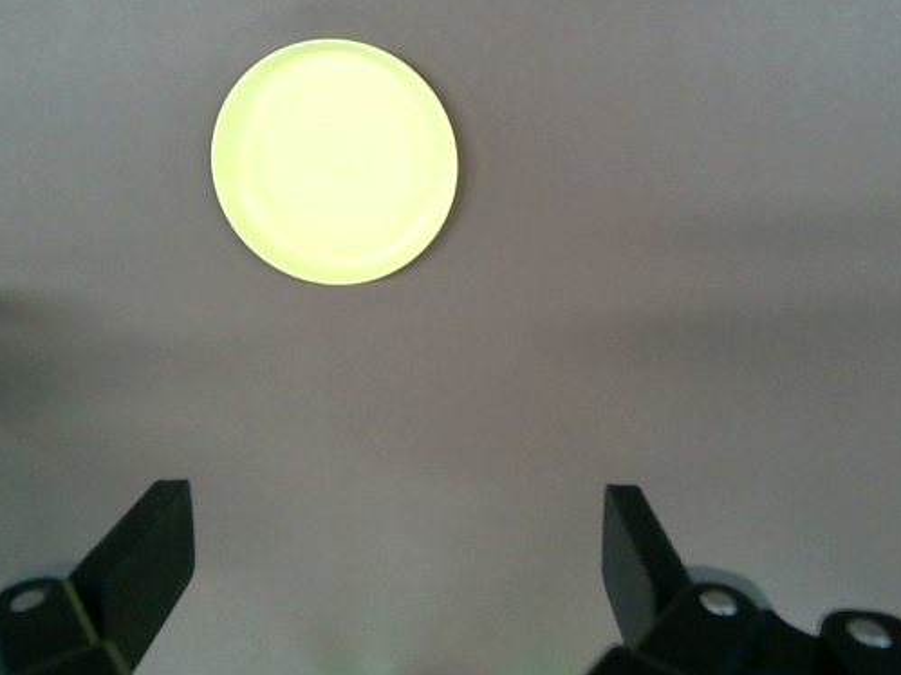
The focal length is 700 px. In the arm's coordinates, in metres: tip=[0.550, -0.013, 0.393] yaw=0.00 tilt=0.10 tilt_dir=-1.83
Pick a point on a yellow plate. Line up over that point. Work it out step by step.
Yellow plate: pixel (333, 145)
Where the gripper would land: (445, 220)
Offset right in the picture: about -0.085 m
Offset up in the picture: about 0.059 m
Picture right, in the arm's axes = (cos(yaw), sin(yaw)) = (cos(0.00), sin(0.00)) = (1.000, 0.000)
Picture up, in the arm's axes = (-sin(yaw), cos(yaw)) = (0.000, 1.000)
Move = offset right * picture right + offset up * picture up = -0.085 * (1.000, 0.000) + 0.059 * (0.000, 1.000) = (-0.085, 0.059) m
New position = tip + move = (0.550, -0.013) + (-0.085, 0.059) = (0.465, 0.046) m
Distance to move = sqrt((-0.085)^2 + 0.059^2) = 0.103 m
Lined up before moving (within 0.02 m)? 0.103 >= 0.02, so no
